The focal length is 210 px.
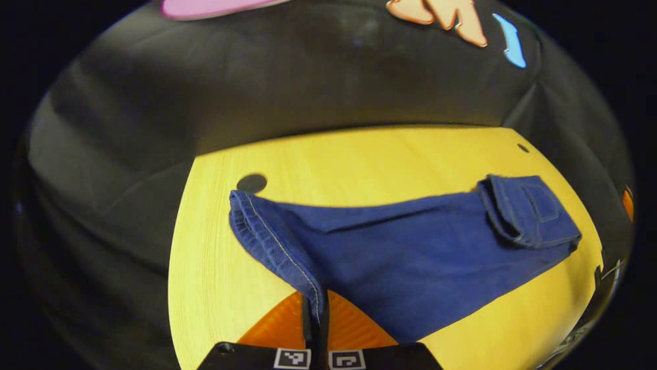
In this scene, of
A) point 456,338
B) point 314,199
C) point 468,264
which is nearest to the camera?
point 456,338

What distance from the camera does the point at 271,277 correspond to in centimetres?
21.1

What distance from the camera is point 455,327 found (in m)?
0.154

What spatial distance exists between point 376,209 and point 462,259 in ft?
0.455

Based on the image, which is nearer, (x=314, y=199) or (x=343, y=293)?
(x=343, y=293)

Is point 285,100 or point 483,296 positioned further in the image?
point 285,100

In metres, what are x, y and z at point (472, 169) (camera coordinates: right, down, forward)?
(0.314, -0.049, 0.382)

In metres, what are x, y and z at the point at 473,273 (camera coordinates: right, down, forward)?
(0.185, 0.118, 0.195)

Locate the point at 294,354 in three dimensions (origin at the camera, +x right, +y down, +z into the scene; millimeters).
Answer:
(-12, 71, 53)

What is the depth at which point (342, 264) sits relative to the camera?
0.705 feet

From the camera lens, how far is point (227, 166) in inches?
14.49

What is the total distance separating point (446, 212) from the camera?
26.5 centimetres

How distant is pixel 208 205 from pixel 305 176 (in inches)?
6.66

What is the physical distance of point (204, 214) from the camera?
28.2 centimetres

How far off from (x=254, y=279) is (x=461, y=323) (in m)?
0.259

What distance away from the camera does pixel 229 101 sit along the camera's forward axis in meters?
0.311

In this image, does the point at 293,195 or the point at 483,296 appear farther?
the point at 293,195

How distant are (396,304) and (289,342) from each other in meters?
0.156

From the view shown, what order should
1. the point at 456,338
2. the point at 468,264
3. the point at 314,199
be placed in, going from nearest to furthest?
the point at 456,338, the point at 468,264, the point at 314,199

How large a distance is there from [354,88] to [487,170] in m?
0.357

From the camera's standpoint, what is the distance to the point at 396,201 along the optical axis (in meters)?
0.307

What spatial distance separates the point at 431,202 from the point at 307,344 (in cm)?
26.3

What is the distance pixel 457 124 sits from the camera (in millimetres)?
540
